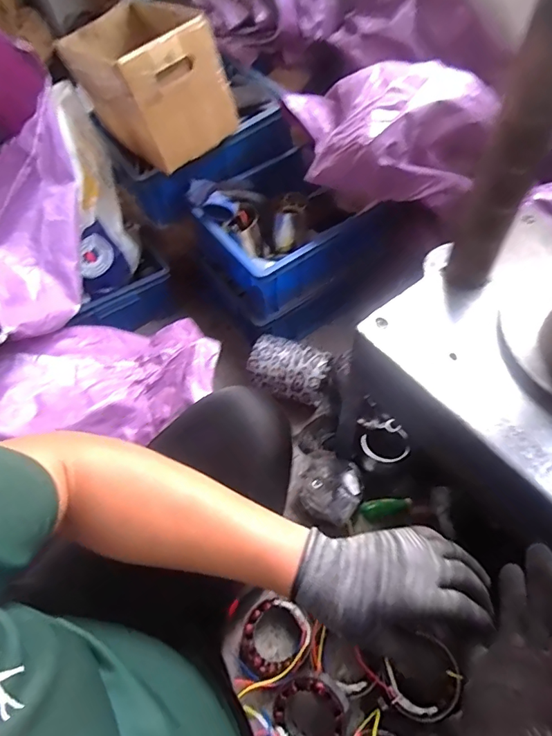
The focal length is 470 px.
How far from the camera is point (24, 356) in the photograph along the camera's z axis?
689 mm

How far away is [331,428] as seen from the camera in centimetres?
100.7

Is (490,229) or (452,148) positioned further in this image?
(452,148)

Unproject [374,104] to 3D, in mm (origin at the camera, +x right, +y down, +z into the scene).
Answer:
(173, -459, 814)

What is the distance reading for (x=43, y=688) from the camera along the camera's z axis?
26.3 centimetres

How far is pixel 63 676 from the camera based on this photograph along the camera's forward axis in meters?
0.286

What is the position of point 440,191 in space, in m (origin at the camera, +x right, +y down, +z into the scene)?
(0.303, -0.324, 0.852)

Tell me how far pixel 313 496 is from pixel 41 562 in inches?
20.42

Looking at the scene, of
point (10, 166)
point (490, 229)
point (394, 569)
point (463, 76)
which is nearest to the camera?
point (394, 569)

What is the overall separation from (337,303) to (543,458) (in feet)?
2.199

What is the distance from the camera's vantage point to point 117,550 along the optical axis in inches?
16.59

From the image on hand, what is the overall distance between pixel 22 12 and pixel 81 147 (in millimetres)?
1090

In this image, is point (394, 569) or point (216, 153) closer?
point (394, 569)

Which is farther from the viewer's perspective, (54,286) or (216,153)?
(216,153)

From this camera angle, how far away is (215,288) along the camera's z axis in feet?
3.883

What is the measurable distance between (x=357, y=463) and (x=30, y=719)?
0.738 meters

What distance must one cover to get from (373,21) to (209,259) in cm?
62.5

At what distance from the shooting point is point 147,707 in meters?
0.347

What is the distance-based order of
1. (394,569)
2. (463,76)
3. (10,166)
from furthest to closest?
(463,76)
(10,166)
(394,569)

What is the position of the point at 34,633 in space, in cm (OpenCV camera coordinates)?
(-14.7, 16.2, 29.0)

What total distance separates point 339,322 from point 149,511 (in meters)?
0.821

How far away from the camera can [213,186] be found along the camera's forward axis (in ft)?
3.242

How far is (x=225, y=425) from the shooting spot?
1.788ft
